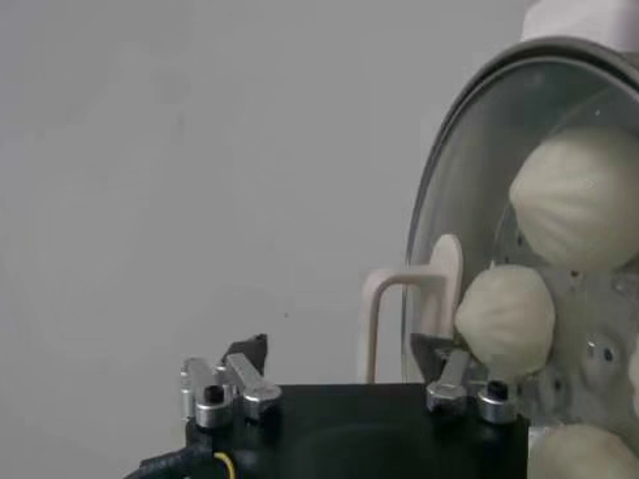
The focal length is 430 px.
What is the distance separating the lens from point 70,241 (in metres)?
0.512

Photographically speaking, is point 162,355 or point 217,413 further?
point 162,355

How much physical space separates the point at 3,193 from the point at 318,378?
1.443 ft

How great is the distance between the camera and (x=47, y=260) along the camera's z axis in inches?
20.18

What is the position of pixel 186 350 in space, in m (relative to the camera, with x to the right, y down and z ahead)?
(-0.163, 0.136, 0.522)

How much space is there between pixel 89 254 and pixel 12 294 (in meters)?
0.107

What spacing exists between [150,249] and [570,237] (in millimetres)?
447

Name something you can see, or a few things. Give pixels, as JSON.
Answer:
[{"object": "cream-white handle", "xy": [445, 276]}]

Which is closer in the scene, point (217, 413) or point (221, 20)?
point (217, 413)

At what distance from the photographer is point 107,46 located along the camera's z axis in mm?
496

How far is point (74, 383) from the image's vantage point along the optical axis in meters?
0.523

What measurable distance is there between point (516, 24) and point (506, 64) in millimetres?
366

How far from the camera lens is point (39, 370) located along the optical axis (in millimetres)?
520

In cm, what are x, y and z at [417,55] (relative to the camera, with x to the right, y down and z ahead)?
(11.7, -22.0, 51.1)

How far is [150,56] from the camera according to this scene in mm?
498

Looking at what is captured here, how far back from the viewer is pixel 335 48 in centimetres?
50.4

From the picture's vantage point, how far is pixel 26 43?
0.494m

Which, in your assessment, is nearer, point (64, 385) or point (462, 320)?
point (462, 320)
